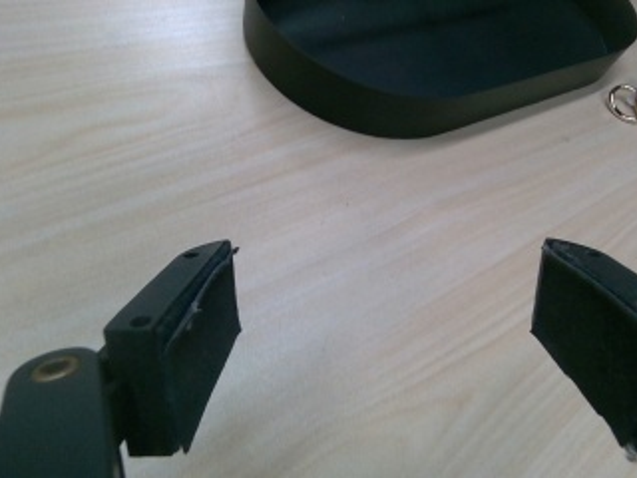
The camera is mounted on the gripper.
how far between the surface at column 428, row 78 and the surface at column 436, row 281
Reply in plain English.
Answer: Around 0.134 m.
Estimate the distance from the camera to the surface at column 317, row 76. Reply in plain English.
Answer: Depth: 0.202 m.
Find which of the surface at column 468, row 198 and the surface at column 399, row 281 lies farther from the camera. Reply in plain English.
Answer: The surface at column 468, row 198 lies farther out.
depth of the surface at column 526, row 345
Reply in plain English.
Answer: 0.180 m, roughly.
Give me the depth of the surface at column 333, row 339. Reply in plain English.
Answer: It's roughly 0.165 m from the lens.
